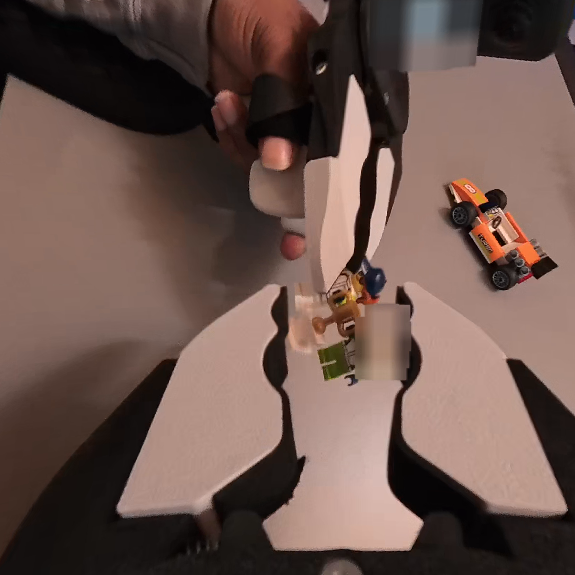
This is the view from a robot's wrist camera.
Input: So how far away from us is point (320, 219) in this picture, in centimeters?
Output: around 16 centimeters
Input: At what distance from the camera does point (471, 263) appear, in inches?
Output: around 12 inches
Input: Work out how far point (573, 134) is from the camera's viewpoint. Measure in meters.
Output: around 0.43 meters
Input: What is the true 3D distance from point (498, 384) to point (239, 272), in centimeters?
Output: around 20 centimeters
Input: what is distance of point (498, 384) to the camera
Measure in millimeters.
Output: around 78 millimeters
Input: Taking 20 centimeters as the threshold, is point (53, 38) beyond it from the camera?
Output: yes
